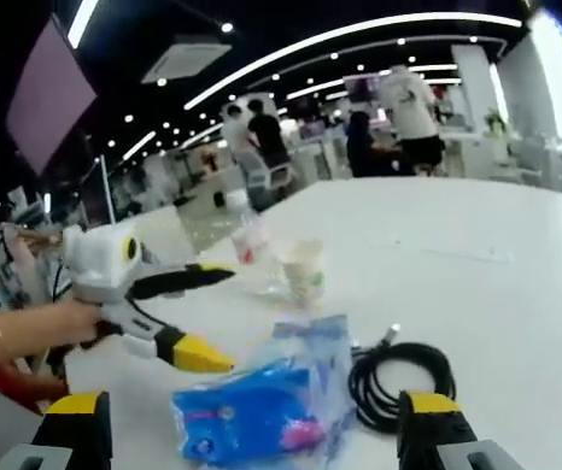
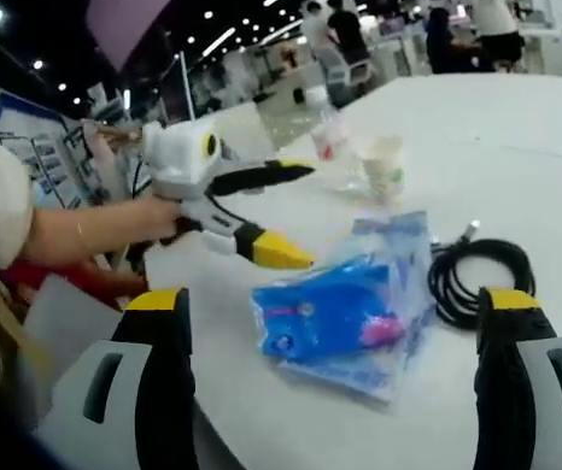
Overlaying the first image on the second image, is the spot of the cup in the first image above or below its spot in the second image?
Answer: below
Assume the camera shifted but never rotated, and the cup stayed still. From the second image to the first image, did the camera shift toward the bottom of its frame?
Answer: no
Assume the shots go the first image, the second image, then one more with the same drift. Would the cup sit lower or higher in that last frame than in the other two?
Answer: higher
